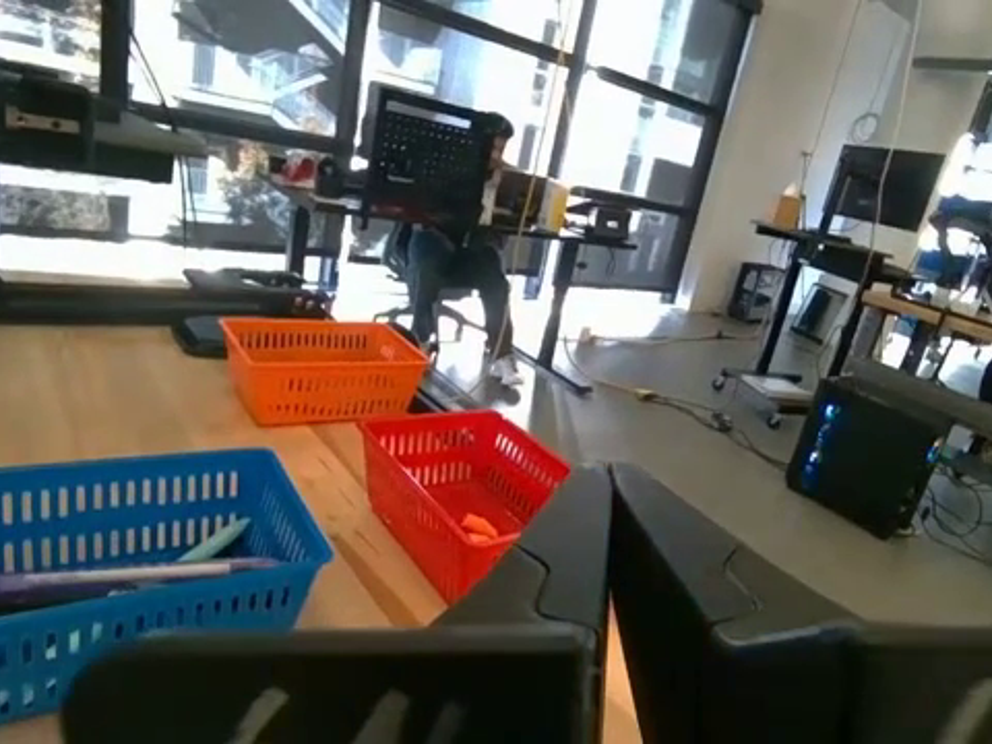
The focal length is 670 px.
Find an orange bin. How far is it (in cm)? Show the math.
Location: (319, 370)
Edges: (230, 372), (422, 372)
Apparent span = 422 - 230 = 192 px
Physical span ≈ 15.3 cm
Distance from the camera = focal length × physical span / apparent span = 670 × 15.3 / 192 = 53.4 cm
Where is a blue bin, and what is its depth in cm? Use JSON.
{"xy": [108, 513], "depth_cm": 33.2}
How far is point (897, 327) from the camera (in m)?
3.298
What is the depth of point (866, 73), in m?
4.699
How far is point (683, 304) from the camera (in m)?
5.593
